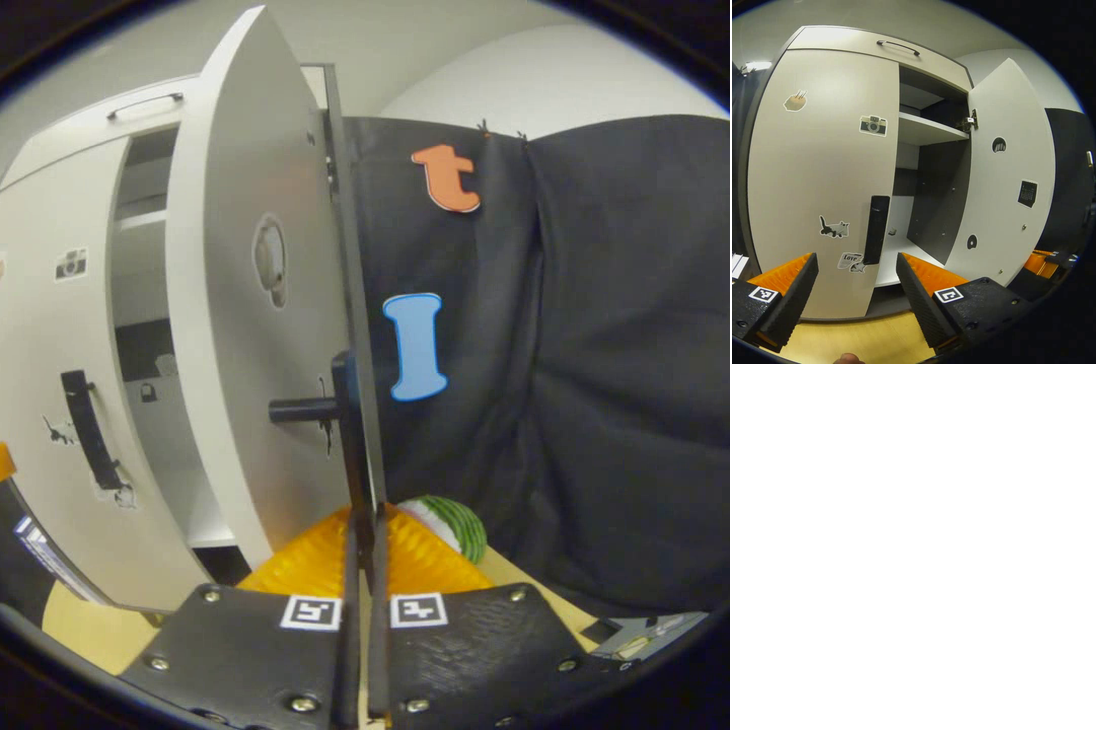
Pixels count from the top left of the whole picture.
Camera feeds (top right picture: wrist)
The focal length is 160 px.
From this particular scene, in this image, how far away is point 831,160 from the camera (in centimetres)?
22.5

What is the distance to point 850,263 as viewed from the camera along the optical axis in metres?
0.263

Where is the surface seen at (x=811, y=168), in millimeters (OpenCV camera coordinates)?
(-154, -26, 210)

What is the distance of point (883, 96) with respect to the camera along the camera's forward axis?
0.261 m

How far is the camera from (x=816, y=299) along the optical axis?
0.231m

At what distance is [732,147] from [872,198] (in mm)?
857

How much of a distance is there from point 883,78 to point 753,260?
1.595 feet

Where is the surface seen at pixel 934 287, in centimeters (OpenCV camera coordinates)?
(2.1, 7.9, 8.8)

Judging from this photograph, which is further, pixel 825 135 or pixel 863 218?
pixel 863 218

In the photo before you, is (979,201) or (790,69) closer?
(790,69)

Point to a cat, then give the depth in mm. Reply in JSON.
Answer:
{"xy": [834, 228], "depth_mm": 239}

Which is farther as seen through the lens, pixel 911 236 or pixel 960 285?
pixel 911 236

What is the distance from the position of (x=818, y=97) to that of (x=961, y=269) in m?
0.569

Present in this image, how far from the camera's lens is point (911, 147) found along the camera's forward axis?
2.075 ft

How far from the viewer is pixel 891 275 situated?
0.374m

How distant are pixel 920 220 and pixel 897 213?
0.320 ft

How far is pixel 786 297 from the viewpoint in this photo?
4.7cm

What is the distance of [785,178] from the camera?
0.616ft

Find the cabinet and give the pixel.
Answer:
[882,51]
